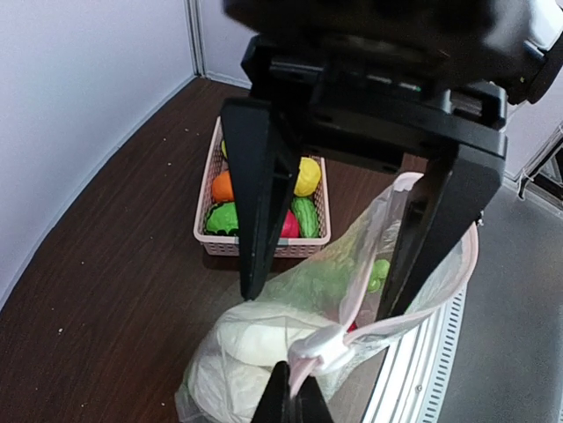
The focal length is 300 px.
farther from lens, pixel column 428, row 135 or pixel column 177, row 149:
pixel column 177, row 149
far object pixel column 301, row 231 vs pixel column 241, row 75:
pixel column 241, row 75
range to pixel column 303, row 168:
0.49 m
pixel column 120, row 352 camera range:
0.40 m
pixel column 164, row 404 camera depth:
0.37 m
